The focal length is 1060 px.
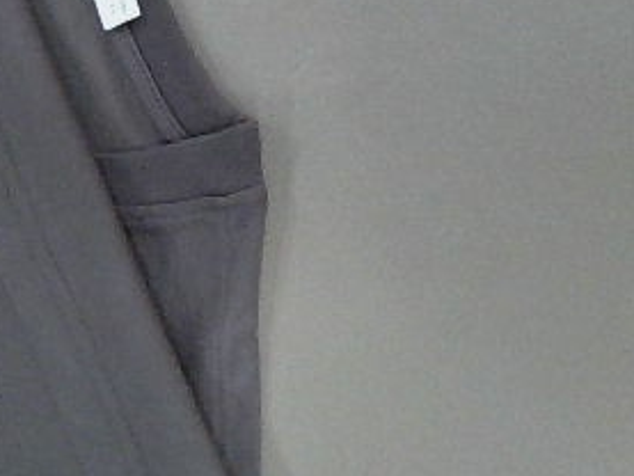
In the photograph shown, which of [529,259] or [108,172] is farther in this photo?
[108,172]

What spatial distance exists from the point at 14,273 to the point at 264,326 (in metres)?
0.080

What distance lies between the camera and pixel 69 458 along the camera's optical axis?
0.322 meters

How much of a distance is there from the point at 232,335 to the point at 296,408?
0.028 m

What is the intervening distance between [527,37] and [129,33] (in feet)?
0.378

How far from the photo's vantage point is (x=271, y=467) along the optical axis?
0.314 meters

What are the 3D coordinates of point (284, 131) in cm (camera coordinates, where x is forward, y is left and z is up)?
(30.5, 0.9, 3.1)

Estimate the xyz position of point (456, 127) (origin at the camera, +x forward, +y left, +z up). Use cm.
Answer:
(29.4, -3.8, 3.1)

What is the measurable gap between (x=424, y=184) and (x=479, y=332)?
0.043 meters

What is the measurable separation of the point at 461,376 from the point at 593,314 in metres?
0.039

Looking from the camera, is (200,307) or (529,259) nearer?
(529,259)

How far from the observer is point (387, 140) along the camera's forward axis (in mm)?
298

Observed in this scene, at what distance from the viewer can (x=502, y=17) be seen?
0.288m

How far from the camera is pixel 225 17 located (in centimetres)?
30.6

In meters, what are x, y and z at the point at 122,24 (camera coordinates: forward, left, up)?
(0.312, 0.058, 0.064)

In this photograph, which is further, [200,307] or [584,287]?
[200,307]

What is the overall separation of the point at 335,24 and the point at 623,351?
11.7 centimetres

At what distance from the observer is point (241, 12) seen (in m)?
0.305

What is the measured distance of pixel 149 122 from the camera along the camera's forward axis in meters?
0.312

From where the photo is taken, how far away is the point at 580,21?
11.18 inches

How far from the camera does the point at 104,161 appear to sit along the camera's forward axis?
315 mm
